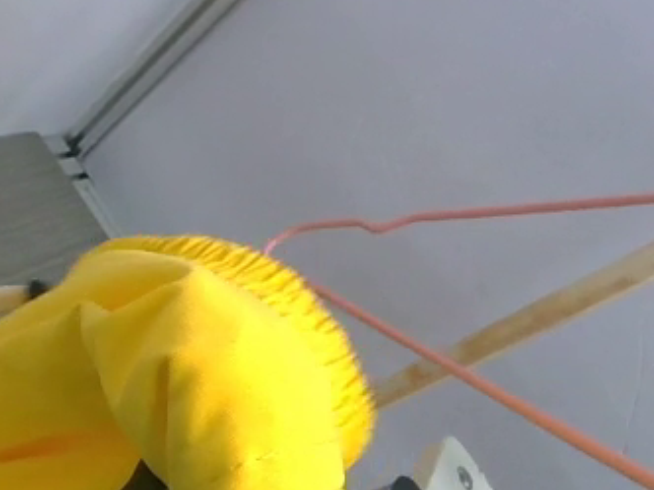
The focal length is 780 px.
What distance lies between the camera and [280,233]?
0.848 meters

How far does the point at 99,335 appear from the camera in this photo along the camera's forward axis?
4.86 inches

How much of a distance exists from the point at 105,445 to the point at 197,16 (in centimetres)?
73.7

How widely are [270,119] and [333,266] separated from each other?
0.552ft

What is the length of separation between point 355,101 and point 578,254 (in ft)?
0.841

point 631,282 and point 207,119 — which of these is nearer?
point 631,282

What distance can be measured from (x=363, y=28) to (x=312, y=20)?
0.053 meters

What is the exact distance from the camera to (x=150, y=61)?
33.25 inches

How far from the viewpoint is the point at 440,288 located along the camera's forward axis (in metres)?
0.798

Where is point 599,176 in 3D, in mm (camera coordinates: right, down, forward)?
(236, -58, 726)

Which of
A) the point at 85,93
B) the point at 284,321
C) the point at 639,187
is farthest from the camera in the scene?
the point at 85,93

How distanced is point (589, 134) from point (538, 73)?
70 millimetres

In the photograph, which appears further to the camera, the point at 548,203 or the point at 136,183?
the point at 136,183

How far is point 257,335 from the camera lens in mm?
113

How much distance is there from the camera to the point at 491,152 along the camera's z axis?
75.6 centimetres

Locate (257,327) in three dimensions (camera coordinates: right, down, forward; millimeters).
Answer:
(-11, 12, 115)

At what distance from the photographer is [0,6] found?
0.594 m

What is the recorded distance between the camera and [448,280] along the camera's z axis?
0.794 m

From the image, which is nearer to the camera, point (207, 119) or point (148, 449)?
point (148, 449)

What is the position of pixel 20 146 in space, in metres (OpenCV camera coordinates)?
(-0.324, -0.105, 0.800)

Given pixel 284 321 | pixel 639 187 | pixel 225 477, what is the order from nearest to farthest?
pixel 225 477
pixel 284 321
pixel 639 187

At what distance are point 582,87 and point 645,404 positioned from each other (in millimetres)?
296

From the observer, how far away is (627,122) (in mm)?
710
